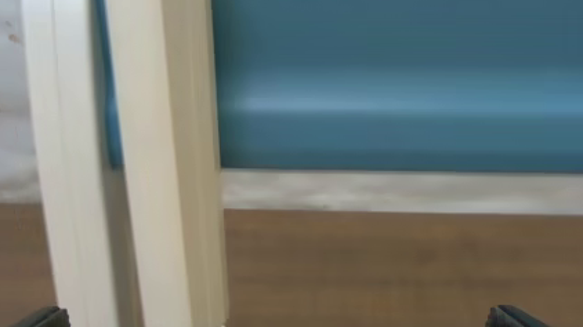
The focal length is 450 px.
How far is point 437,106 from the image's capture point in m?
0.133

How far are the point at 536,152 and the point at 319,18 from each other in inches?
2.86

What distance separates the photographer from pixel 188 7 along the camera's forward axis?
12.1cm

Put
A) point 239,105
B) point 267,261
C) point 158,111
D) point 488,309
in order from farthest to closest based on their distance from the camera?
point 267,261 > point 488,309 > point 239,105 > point 158,111

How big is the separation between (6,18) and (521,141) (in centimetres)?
46.9

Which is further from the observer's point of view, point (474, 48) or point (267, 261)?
point (267, 261)

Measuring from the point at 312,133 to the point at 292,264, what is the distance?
0.287 metres

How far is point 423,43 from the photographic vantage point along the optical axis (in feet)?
0.435

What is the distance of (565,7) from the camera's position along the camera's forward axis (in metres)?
0.126

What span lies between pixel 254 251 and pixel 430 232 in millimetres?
172

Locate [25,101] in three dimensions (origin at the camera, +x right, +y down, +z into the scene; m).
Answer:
(-0.275, -0.064, 0.458)

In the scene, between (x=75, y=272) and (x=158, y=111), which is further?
(x=75, y=272)

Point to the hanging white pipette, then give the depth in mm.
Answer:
(162, 129), 120 mm

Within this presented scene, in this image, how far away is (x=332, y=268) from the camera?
0.402 metres

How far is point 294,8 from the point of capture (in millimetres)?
135

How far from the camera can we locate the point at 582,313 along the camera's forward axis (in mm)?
350

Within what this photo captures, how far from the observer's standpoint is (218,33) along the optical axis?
5.44 inches

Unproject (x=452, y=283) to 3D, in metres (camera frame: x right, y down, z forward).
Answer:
(0.135, 0.101, 0.383)
